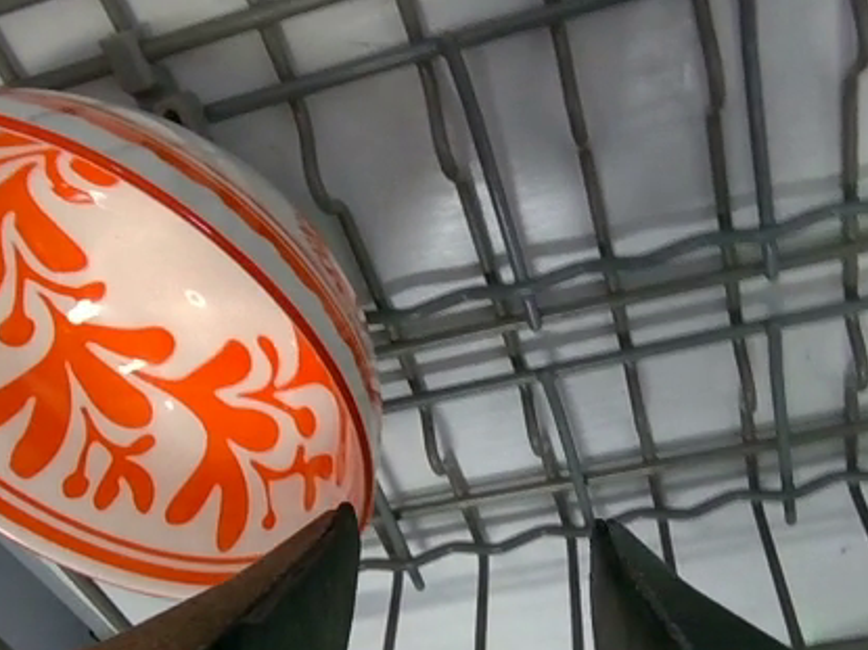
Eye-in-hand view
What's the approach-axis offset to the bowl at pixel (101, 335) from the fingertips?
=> Approximately 0.057 m.
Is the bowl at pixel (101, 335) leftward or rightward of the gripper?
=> Left!
